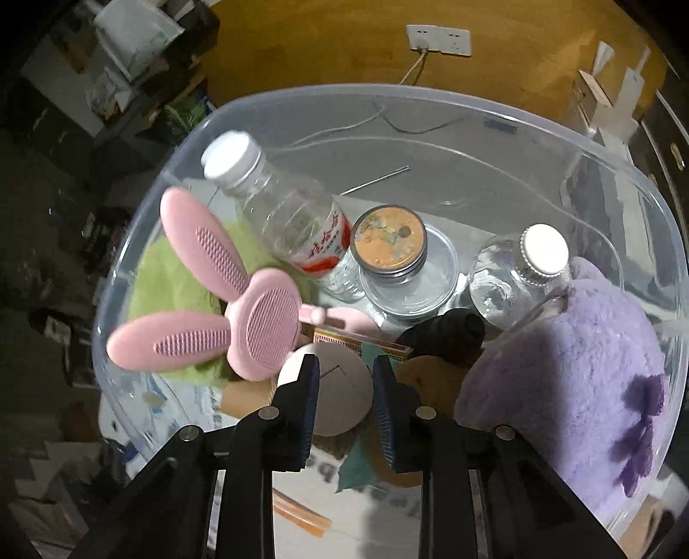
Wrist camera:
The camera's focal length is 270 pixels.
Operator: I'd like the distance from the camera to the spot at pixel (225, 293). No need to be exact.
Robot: Close to 13 cm.
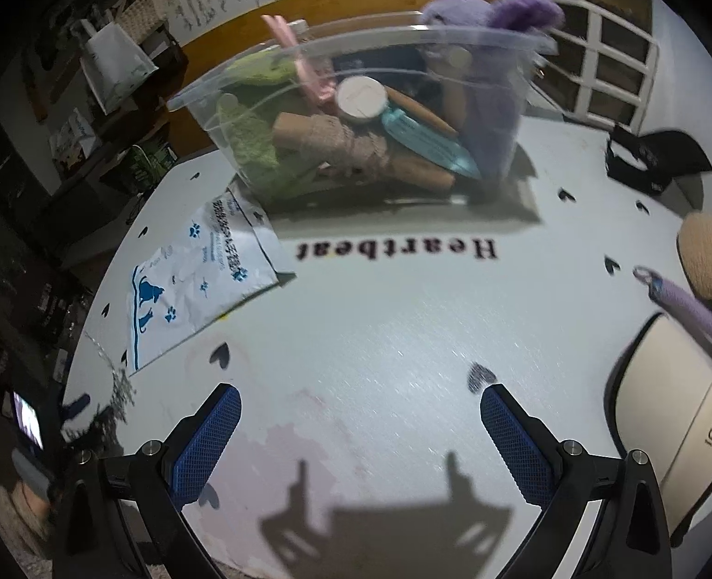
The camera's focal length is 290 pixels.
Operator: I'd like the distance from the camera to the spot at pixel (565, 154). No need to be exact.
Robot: Close to 33 cm.
